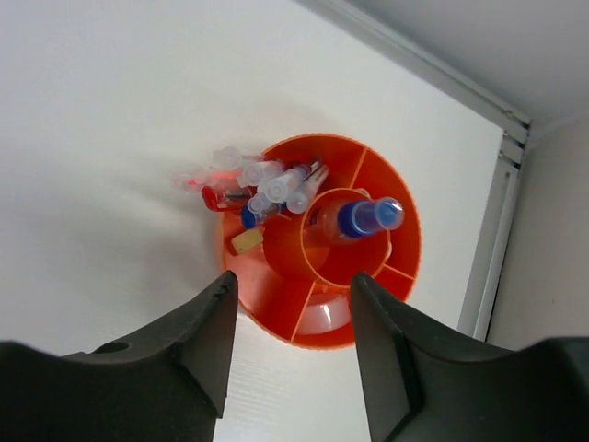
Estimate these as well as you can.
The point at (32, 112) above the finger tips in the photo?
Yes
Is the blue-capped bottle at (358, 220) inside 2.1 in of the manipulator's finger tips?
No
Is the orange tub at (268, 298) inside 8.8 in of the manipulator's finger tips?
Yes
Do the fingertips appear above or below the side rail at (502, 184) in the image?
Below
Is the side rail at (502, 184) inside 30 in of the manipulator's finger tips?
Yes
